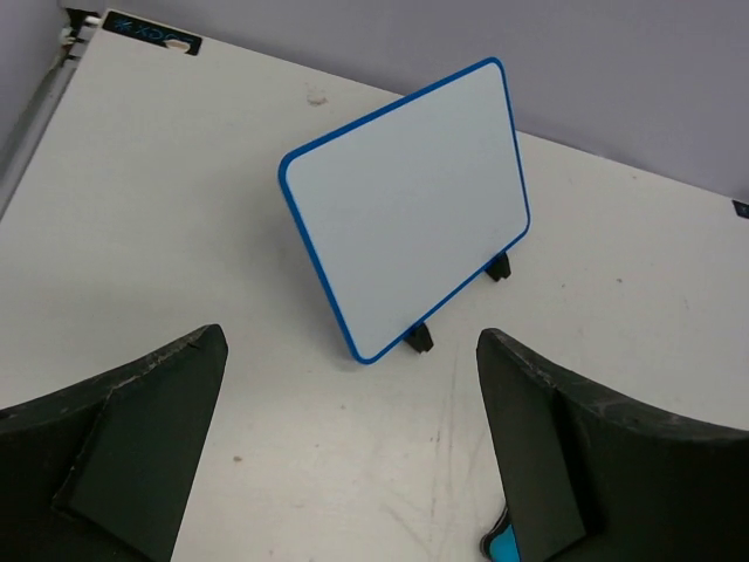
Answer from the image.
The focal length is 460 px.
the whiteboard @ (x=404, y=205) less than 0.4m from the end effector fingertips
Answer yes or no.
Yes.
